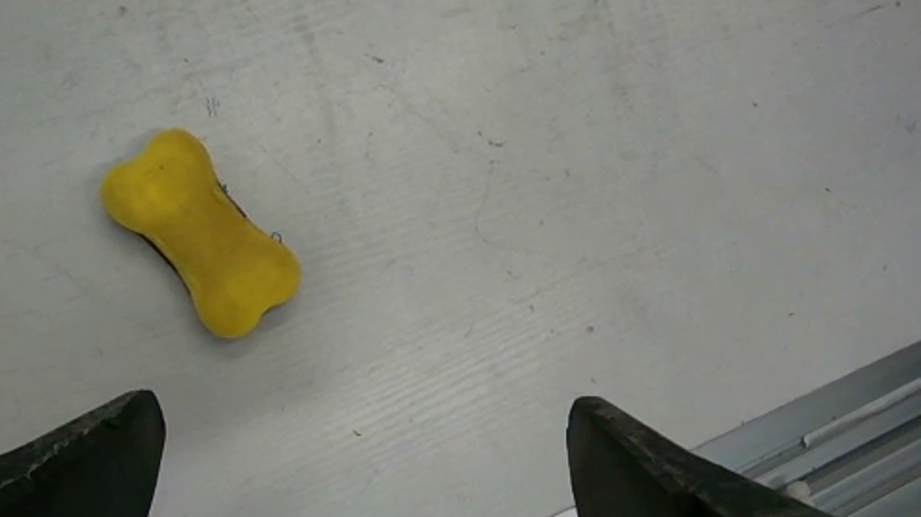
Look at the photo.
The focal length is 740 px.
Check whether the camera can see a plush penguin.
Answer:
no
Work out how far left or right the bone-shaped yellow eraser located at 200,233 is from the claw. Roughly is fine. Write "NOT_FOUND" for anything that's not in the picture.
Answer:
left by 6 centimeters
